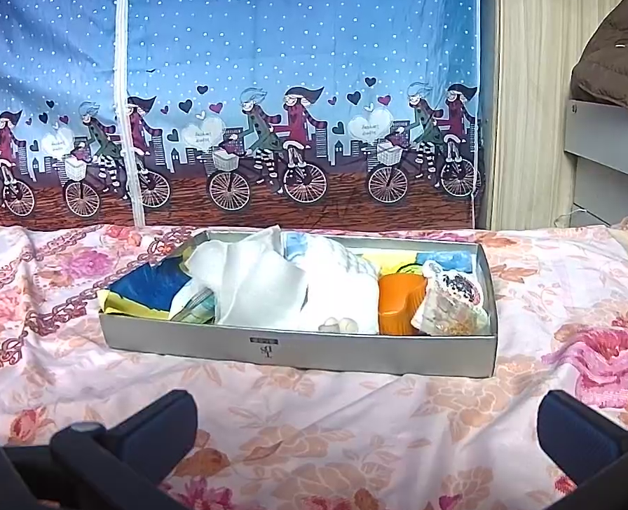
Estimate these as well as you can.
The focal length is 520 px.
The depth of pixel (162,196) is 117.8 centimetres.
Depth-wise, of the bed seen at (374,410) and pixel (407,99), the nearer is the bed seen at (374,410).
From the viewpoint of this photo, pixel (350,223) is 122.1 centimetres away.
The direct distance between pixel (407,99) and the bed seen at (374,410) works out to 92.9 centimetres.
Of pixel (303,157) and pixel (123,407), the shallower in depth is pixel (123,407).
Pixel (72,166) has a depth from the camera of 114.4 centimetres.
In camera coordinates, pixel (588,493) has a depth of 5.8 centimetres.
